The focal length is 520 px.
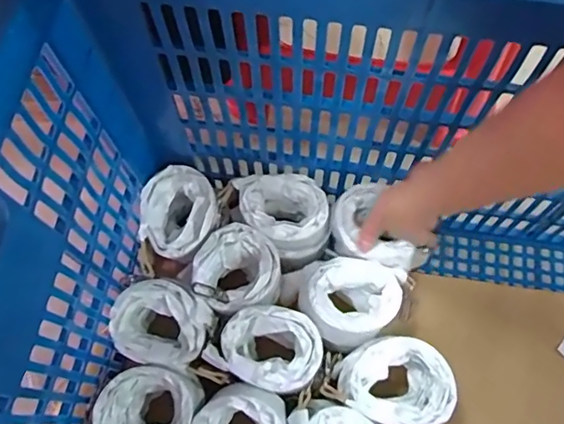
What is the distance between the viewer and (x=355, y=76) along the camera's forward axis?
42.9 centimetres

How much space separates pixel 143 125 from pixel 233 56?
0.20m

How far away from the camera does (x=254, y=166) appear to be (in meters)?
0.61

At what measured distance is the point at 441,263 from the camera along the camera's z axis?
682 millimetres

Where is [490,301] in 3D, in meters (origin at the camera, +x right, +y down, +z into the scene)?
(0.269, 0.115, 0.672)

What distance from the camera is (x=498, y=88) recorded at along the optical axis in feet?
1.36

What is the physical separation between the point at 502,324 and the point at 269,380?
1.040 feet

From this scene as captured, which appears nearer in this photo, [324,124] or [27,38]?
[27,38]

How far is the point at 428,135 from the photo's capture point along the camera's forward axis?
0.49 metres

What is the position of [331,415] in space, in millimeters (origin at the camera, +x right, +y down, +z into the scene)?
(49, 202, 520)

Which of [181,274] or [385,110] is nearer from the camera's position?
[385,110]

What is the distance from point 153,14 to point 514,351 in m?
0.55

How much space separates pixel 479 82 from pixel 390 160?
157 mm

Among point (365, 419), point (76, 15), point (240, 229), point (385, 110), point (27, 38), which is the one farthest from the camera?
point (240, 229)

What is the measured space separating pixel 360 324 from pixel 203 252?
0.19 m

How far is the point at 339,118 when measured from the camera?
1.613 feet

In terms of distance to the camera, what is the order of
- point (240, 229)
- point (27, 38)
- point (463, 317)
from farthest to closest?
point (463, 317) → point (240, 229) → point (27, 38)

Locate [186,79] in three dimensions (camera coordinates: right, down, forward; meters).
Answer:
(-0.086, -0.119, 0.470)

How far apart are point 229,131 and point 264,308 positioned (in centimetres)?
19.0

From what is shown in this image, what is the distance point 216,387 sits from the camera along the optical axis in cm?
55.6

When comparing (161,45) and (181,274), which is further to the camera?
(181,274)

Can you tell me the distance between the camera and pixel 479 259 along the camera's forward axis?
68.6cm

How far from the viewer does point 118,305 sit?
22.13 inches
